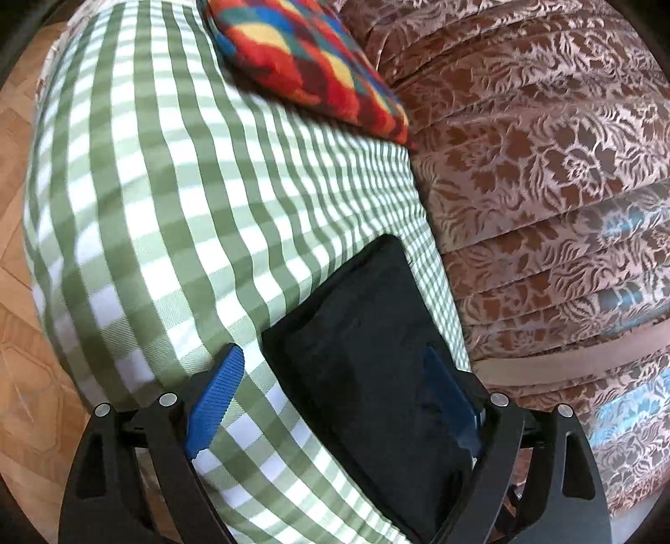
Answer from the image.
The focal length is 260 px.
Query: Find a green checked bed sheet and give the pixel. Answer in JSON.
Result: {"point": [168, 210]}
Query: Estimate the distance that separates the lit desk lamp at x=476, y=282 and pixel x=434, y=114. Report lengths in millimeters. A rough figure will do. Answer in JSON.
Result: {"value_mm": null}
Query: Estimate how far from the lens pixel x=305, y=439 is. Report lengths in millimeters. A rough figure will do. Answer in JSON.
Result: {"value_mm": 135}
Query: Where along the depth axis is pixel x=215, y=232, counting from the camera? Report lengths in millimeters. A rough figure will do. Answer in JSON.
Result: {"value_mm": 120}
